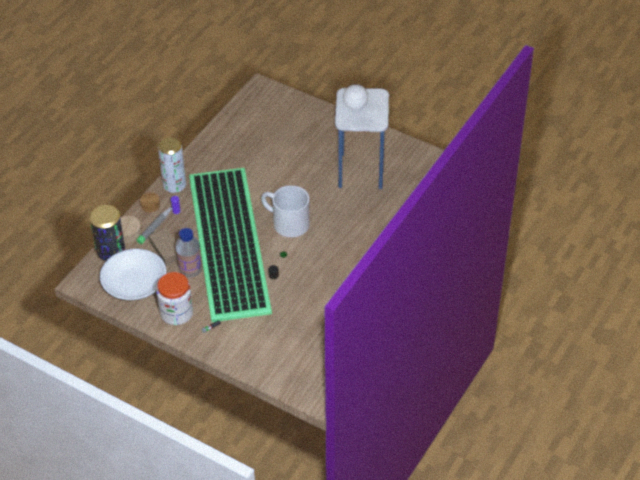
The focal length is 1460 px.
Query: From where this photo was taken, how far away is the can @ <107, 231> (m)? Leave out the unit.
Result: 3.16
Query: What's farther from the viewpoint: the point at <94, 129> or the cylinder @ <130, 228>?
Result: point at <94, 129>
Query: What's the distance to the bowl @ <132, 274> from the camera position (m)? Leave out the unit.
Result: 3.20
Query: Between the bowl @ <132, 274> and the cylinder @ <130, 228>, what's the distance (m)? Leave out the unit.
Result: 0.12
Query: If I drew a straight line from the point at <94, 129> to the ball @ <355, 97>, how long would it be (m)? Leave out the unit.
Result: 1.47
